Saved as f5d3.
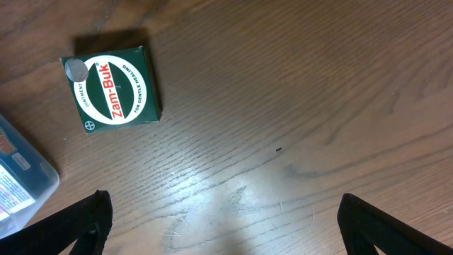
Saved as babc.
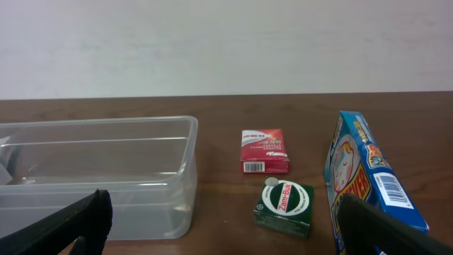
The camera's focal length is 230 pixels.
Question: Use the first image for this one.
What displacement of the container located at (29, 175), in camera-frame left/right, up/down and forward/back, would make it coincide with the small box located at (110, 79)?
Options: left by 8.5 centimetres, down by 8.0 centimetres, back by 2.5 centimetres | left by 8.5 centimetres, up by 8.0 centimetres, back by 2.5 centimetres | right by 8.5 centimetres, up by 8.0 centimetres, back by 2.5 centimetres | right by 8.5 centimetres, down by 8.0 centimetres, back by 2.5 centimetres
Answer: right by 8.5 centimetres, up by 8.0 centimetres, back by 2.5 centimetres

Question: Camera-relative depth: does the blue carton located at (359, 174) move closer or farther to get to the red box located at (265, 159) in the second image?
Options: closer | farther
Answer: farther

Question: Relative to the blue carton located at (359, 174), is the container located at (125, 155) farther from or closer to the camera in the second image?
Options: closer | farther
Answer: farther

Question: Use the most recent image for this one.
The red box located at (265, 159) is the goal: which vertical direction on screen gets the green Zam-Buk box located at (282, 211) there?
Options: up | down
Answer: up

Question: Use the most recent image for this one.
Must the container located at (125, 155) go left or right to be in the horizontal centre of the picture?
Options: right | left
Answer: right

